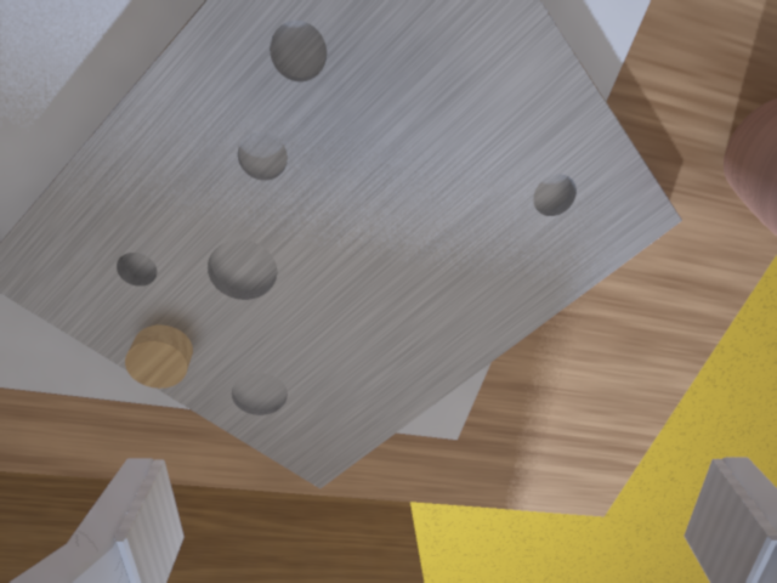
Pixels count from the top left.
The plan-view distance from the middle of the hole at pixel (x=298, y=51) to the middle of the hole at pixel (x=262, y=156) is 3.8 cm.
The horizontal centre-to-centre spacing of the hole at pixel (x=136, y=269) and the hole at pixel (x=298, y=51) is 10.3 cm.
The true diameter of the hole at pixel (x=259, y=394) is 2.5 cm.
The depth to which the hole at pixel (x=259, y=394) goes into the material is 0.4 cm.
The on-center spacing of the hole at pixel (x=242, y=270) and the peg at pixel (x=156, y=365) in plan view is 5.1 cm.
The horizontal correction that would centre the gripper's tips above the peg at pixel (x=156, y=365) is 10.3 cm.
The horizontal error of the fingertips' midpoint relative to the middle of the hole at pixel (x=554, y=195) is 7.2 cm.
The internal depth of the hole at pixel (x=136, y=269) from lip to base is 0.8 cm.
